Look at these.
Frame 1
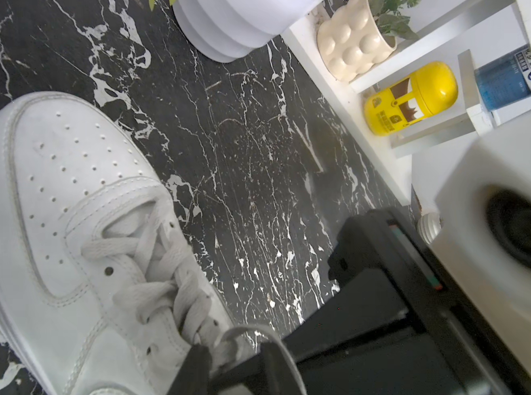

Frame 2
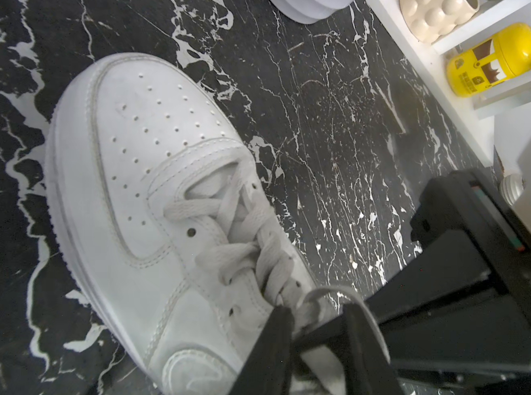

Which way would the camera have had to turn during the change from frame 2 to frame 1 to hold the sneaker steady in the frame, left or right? left
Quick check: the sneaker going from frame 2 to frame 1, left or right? left
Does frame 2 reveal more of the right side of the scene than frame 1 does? no
